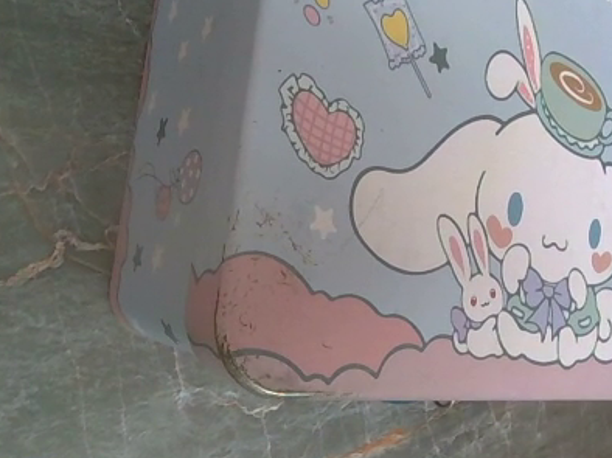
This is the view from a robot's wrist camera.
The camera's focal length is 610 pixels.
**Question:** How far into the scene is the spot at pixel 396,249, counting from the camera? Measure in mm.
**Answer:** 123

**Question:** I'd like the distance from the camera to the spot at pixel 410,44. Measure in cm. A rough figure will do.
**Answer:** 13

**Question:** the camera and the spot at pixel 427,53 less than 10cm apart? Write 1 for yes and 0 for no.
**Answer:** 0

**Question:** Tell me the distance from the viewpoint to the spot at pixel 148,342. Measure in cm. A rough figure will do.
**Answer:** 17

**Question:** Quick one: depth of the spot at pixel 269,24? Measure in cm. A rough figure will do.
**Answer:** 11

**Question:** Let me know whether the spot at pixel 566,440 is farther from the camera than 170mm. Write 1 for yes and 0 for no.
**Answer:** 1

